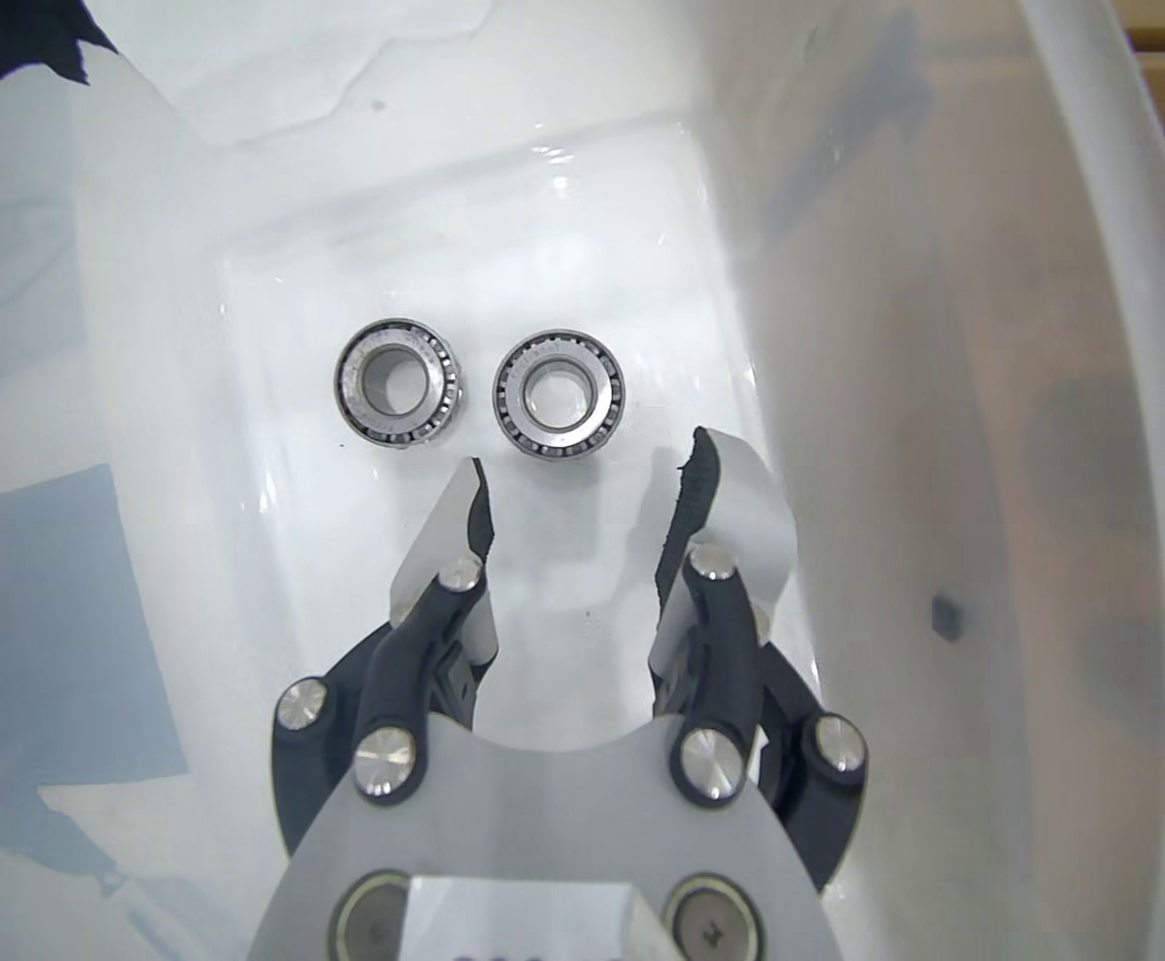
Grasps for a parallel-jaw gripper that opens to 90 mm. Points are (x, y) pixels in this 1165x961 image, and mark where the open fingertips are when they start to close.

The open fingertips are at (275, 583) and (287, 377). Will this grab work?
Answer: No

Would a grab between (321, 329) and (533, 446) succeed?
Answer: No

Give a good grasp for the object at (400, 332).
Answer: [[378, 476], [443, 299]]

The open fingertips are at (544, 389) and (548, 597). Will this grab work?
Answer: No

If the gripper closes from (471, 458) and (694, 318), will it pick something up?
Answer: No

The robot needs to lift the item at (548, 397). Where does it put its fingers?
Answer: [[473, 443], [648, 358]]

